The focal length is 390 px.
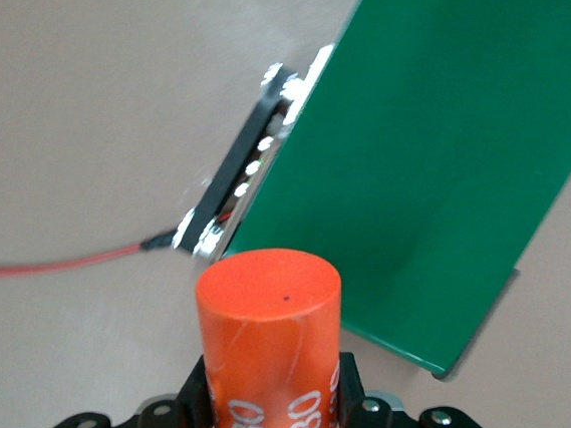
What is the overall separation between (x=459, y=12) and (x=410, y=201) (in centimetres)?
10.1

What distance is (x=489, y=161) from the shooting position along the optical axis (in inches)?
8.15

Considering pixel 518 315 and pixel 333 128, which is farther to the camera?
pixel 518 315

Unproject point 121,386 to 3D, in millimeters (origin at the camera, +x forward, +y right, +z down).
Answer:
(294, -124, 131)

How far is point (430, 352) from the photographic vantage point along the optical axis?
0.221 meters

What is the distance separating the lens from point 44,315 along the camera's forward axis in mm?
288

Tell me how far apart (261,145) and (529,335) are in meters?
0.255

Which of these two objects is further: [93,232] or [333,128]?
[93,232]

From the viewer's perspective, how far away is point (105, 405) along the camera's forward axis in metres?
0.296

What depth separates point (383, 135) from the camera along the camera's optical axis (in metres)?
0.207

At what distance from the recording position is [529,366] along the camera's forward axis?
0.294 metres

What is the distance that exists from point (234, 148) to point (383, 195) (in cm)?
8.8

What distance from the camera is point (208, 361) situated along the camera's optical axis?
119mm

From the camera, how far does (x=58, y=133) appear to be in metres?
0.274

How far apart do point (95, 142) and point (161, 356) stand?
0.162 metres

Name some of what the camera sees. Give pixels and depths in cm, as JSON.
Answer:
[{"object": "orange cylinder", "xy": [268, 333], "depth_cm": 10.3}]

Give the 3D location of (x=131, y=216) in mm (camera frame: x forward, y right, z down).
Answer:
(281, -109, 2)

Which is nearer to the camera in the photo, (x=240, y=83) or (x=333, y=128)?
(x=333, y=128)
